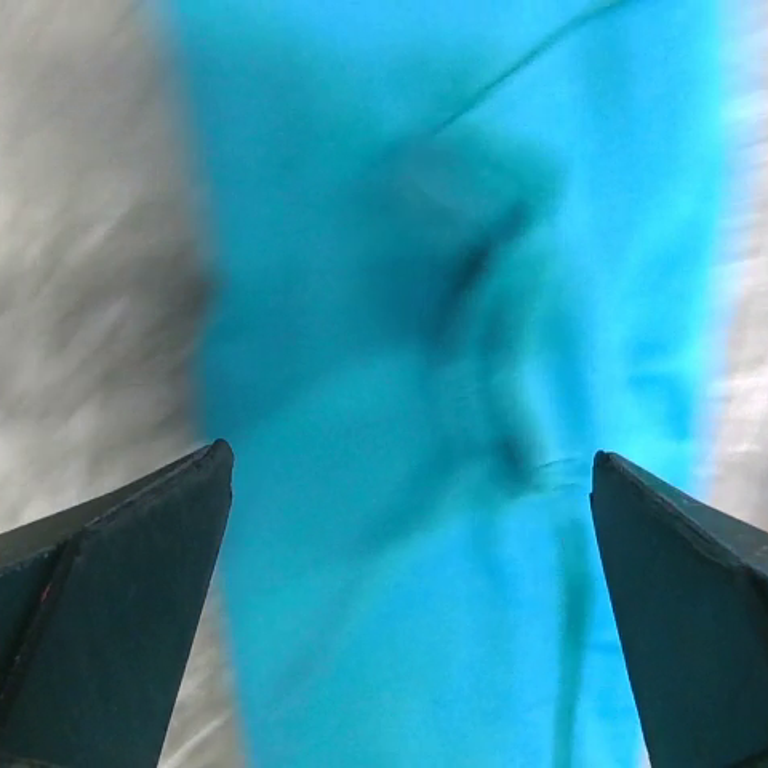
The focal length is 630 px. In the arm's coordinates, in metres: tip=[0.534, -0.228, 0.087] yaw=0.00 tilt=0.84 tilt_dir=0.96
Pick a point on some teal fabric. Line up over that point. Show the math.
Teal fabric: at (416, 596)
Spot straight below the gripper: (307, 403)
Error right in the picture ~ 0.043 m
Error up in the picture ~ -0.085 m
Picture right, in the arm's axes = (cos(yaw), sin(yaw)) = (cos(0.00), sin(0.00)) = (1.000, 0.000)
Picture up, in the arm's axes = (-sin(yaw), cos(yaw)) = (0.000, 1.000)
Move = error right * picture right + error up * picture up = 0.043 * (1.000, 0.000) + (-0.085) * (0.000, 1.000) = (0.043, -0.085) m
New position = tip + move = (0.534, -0.228) + (0.043, -0.085) = (0.577, -0.313) m
Length of the move = sqrt(0.043**2 + (-0.085)**2) = 0.095 m
Lined up to begin with (within 0.02 m)? 0.095 >= 0.02, so no
